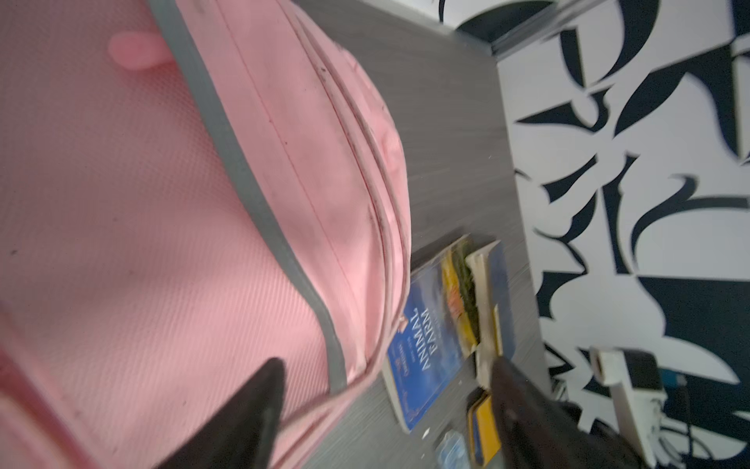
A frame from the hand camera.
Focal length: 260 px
| forward end effector travel left to the bag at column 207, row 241 (centimeters) | 6.1 |
| in-plane offset from the gripper axis to the grey reflective strip (centimeters; use signs: + is right and up) | (-8.6, 8.5) |
| gripper lateral delta to the bag (centimeters; count right as positive) | -9.3 |
| the blue book at column 425, row 355 fingertip range (centimeters) | 24.8 |
| wrist-cam vertical offset from the gripper's centerline to the bag (centimeters; count up as positive) | 1.7 |
